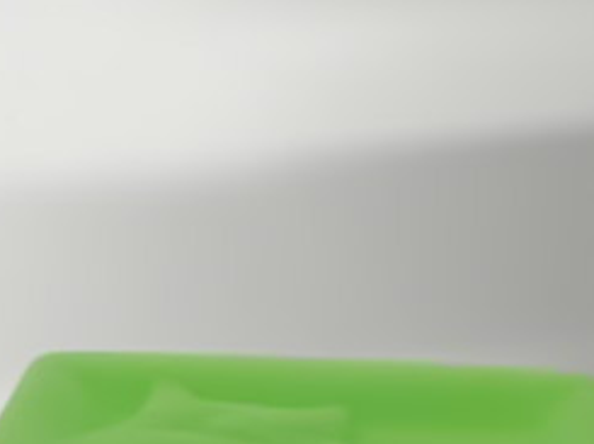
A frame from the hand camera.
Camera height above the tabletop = 8.9 in.
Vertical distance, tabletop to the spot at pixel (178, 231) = 0.0 in.
